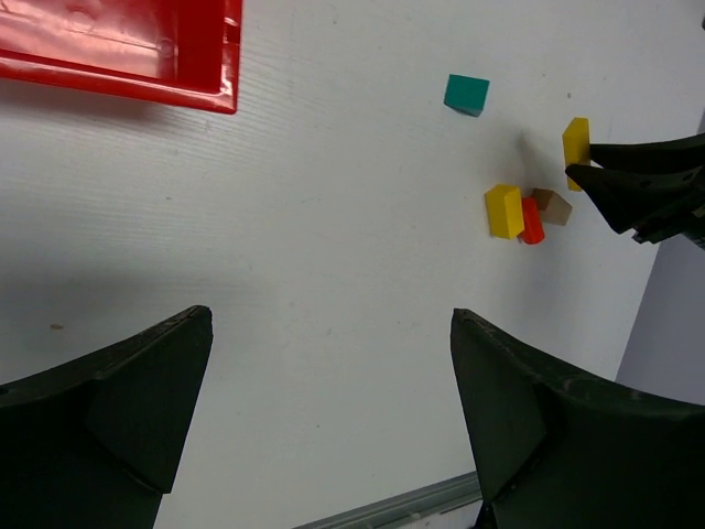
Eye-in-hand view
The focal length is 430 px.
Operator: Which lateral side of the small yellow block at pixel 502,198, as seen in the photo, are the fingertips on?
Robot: left
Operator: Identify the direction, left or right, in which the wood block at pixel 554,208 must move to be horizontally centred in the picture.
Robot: left
